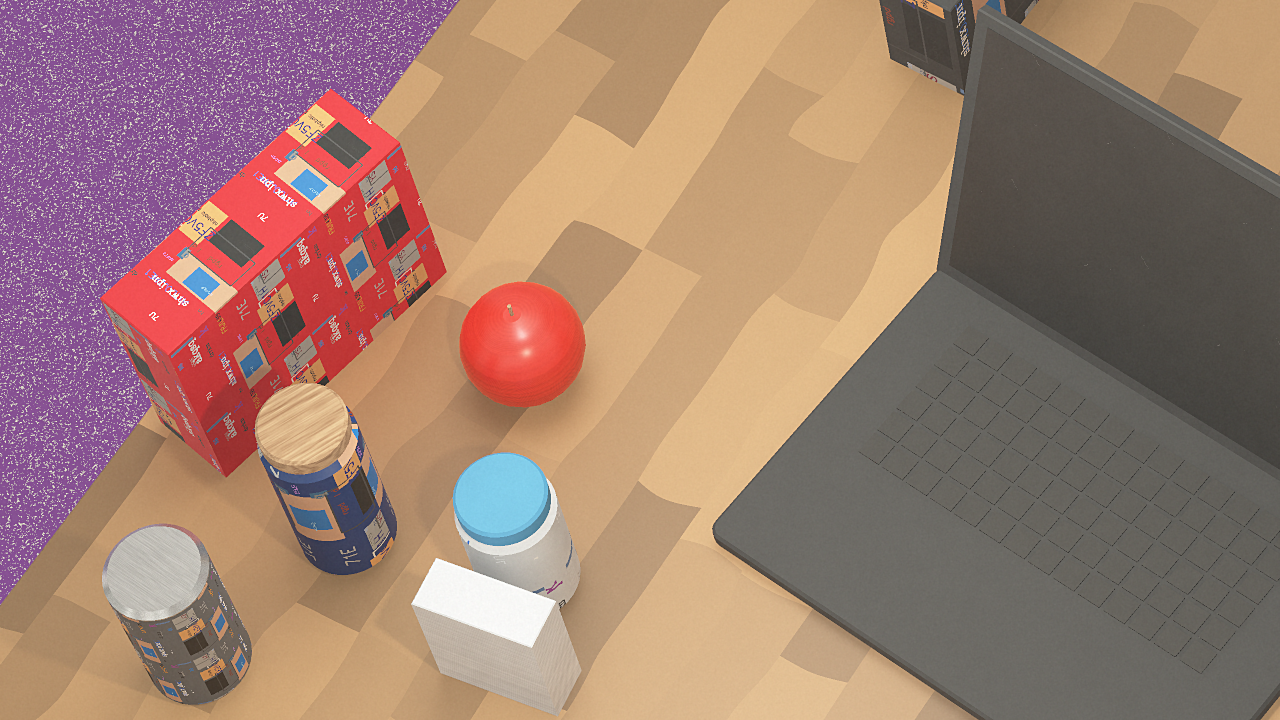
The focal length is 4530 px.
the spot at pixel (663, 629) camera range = 2.78 m.
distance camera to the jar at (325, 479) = 2.73 m.
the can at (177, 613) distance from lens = 2.70 m.
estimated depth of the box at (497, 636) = 2.69 m.
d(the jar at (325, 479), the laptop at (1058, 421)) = 0.45 m.
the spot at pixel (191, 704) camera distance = 2.80 m.
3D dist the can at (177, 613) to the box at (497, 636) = 0.19 m.
